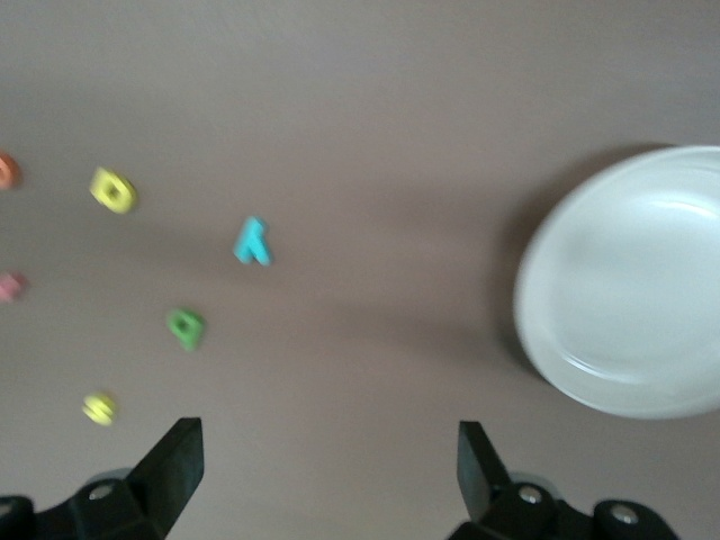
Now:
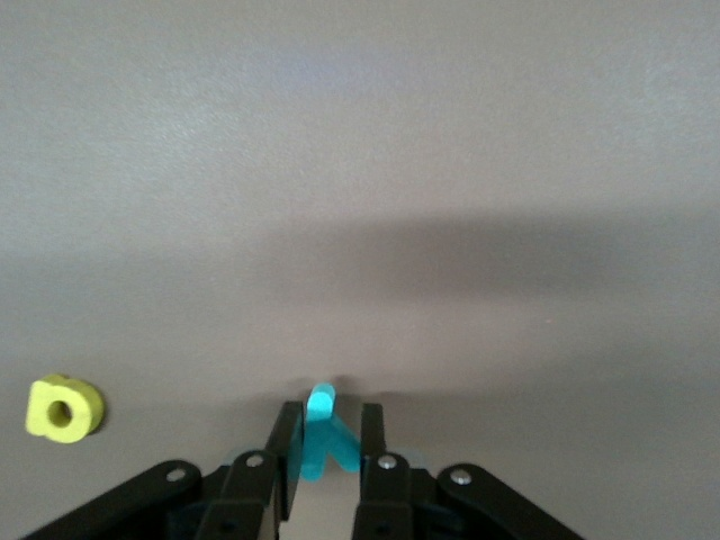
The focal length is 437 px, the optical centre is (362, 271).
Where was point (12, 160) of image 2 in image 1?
[112, 50]
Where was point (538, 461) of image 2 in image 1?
[347, 285]
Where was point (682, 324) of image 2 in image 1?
[431, 237]
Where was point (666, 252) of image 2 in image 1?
[432, 199]
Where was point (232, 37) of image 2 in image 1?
[243, 21]
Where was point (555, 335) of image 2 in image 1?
[369, 224]
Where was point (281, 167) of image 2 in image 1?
[254, 98]
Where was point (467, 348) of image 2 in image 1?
[325, 218]
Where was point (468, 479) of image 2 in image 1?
on the gripper
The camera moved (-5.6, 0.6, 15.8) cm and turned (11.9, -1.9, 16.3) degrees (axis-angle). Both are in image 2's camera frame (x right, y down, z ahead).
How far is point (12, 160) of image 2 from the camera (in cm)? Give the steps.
Match in image 1: (112, 50)
Lens distortion: small
Corrected for the turn = (112, 50) rotated by (-11.9, 1.9, -16.3) degrees = (110, 225)
Disparity in x = 110 - 12 = 98 px
Pixels from centre = 110 - 362 = -252 px
Depth = (focal length * move right - pixels from centre * move ahead) / disparity = (437 * (-5.6) - (-252) * 15.8) / 98 = (-2447.2 - (-3981.6)) / 98 = 1534.4 / 98 = 15.7 cm
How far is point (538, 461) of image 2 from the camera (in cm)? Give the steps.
Match in image 1: (347, 285)
Lens distortion: small
Corrected for the turn = (347, 285) rotated by (-11.9, 1.9, -16.3) degrees = (379, 378)
Disparity in x = 379 - 538 = -159 px
Pixels from centre = 379 - 362 = 17 px
Depth = (focal length * move right - pixels from centre * move ahead) / disparity = (437 * (-5.6) - 17 * 15.8) / (-159) = (-2447.2 - 268.6) / (-159) = -2715.8 / (-159) = 17.1 cm
